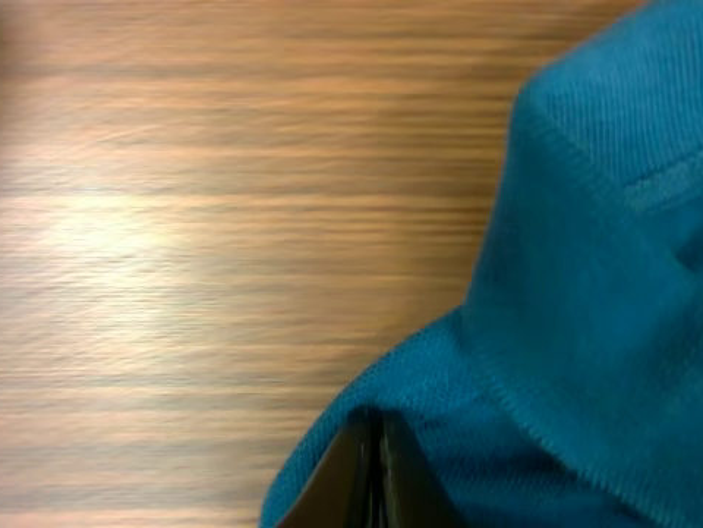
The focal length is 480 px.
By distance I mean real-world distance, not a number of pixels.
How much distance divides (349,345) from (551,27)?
0.083 m

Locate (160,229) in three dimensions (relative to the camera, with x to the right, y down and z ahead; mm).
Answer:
(-41, -8, 106)

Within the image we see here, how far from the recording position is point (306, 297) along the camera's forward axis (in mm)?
104

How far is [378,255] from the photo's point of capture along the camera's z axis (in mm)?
103

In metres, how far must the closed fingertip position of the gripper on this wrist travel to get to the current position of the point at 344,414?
0.007

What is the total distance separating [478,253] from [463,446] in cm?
4.0

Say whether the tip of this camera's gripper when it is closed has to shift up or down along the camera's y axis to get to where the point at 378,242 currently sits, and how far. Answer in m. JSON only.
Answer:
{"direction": "up", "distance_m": 0.038}

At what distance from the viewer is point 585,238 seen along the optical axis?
91mm

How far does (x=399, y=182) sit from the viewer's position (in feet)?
0.339

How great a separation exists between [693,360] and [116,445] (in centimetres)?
12.2

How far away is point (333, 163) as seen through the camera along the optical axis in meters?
0.104

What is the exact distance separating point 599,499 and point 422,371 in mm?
44

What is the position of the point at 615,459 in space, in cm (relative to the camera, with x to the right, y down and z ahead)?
(5.2, 3.9, 9.0)

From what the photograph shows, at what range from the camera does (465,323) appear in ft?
0.311

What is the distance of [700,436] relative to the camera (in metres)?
0.090

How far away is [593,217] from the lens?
0.090 m

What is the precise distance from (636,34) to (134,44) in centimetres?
10.6

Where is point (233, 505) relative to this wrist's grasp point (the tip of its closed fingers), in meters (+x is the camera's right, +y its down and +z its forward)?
(-0.030, 0.018, 0.008)

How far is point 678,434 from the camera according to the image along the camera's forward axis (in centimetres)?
9.0

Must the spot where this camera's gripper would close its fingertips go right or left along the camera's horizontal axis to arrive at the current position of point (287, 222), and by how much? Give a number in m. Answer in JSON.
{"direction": "left", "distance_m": 0.018}

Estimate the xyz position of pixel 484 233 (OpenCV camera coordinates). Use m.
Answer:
(0.029, -0.007, 0.102)

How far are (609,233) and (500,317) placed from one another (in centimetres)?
2.7
